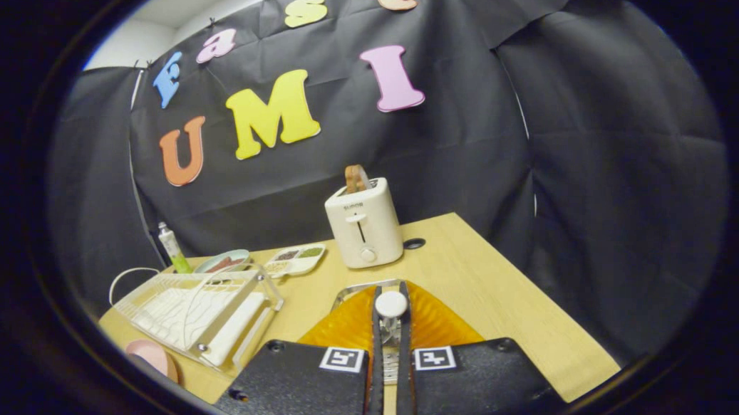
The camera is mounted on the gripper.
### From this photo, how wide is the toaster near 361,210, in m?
Just about 0.127 m.

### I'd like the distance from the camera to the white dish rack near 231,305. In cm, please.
Approximately 22.4 cm.

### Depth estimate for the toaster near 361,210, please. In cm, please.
Its depth is about 40.5 cm.

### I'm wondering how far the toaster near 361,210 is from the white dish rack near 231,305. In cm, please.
About 28.8 cm apart.

